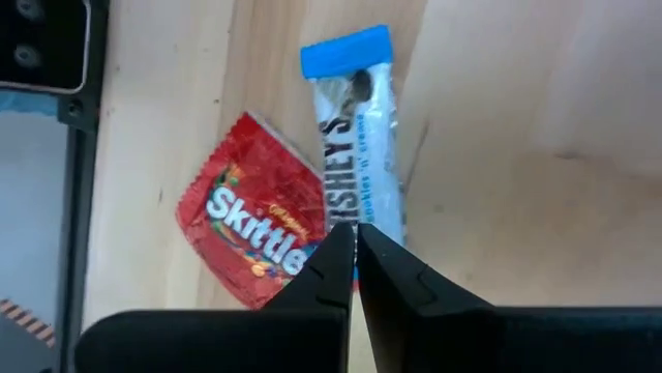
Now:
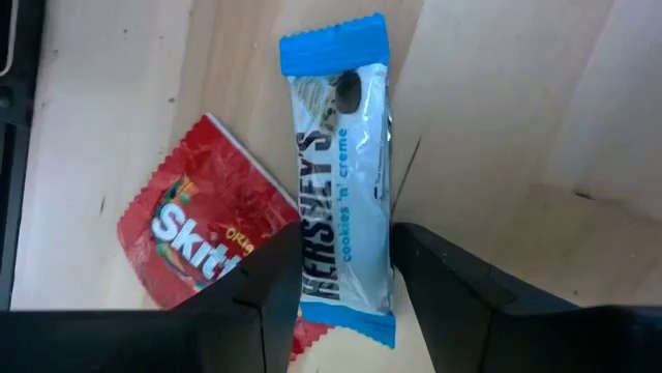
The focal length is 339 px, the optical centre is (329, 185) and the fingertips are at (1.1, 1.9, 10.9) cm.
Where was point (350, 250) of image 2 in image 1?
[372, 211]
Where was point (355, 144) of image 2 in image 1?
[370, 125]
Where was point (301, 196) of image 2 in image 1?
[326, 174]
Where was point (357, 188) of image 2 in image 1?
[374, 160]
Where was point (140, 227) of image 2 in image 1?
[196, 209]
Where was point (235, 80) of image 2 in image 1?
[270, 81]
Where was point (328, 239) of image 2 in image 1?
[352, 205]
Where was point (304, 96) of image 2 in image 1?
[326, 91]
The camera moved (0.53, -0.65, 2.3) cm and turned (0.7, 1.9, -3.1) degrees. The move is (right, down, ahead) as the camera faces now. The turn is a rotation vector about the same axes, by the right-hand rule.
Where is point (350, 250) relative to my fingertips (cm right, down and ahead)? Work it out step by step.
Match in image 1: (372, 211)
Lens distortion: small
Without the rotation = (372, 211) rotated by (-0.7, -1.9, 3.1) degrees = (359, 217)
Shift in y = 217 − 250 = -33 px
Pixels from centre = 217 − 185 = 32 px
Depth = (focal length × move down − pixels from centre × move ahead) ÷ shift = (339 × (-0.65) − 32 × 2.3) ÷ (-33) = (-220.35 − 73.6) ÷ (-33) = -293.95 ÷ (-33) = 8.9 cm
Right of the camera = (x − centre x) × depth ÷ focal length = (350 − 329) × 8.9 ÷ 339 = 0.6 cm
Down from the camera = (y − centre y) × depth ÷ focal length = (250 − 185) × 8.9 ÷ 339 = 1.7 cm
From the fingertips = (right, down, depth) − fingertips = (0.6, 1.7, 8.9) − (1.1, 1.9, 10.9) = (-0.5, -0.2, -2.0) cm
If I closed now, would that point be between the fingertips? yes
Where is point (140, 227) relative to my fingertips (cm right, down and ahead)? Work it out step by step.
Match in image 1: (196, 209)
Lens distortion: small
Without the rotation = (196, 209) rotated by (-0.7, -1.9, 3.1) degrees = (182, 206)
Shift in x = 182 − 140 = 42 px
Pixels from centre = 182 − 329 = -147 px
Depth = (focal length × move right − pixels from centre × move ahead) ÷ shift = (339 × 0.53 − (-147) × 2.3) ÷ 42 = (179.67 − (-338.1)) ÷ 42 = 517.77 ÷ 42 = 12.3 cm
Right of the camera = (x − centre x) × depth ÷ focal length = (140 − 329) × 12.3 ÷ 339 = -6.9 cm
Down from the camera = (y − centre y) × depth ÷ focal length = (227 − 185) × 12.3 ÷ 339 = 1.5 cm
From the fingertips = (right, down, depth) − fingertips = (-6.9, 1.5, 12.3) − (1.1, 1.9, 10.9) = (-8.0, -0.4, 1.4) cm
If I closed now, would that point be between the fingertips? no
